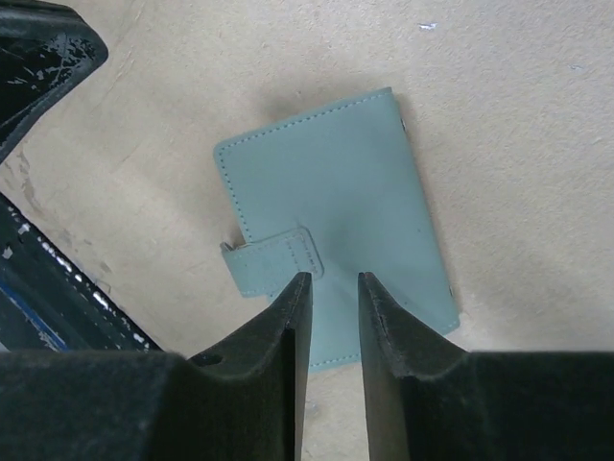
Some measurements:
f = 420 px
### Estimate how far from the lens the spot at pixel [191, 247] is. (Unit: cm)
24 centimetres.

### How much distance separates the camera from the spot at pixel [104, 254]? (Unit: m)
0.27 metres.

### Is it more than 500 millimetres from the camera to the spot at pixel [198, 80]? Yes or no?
No.

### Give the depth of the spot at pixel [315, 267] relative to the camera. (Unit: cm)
18 centimetres.

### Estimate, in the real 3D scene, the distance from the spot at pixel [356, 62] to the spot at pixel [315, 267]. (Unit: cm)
9 centimetres.

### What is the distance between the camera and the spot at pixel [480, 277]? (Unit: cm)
17 centimetres.

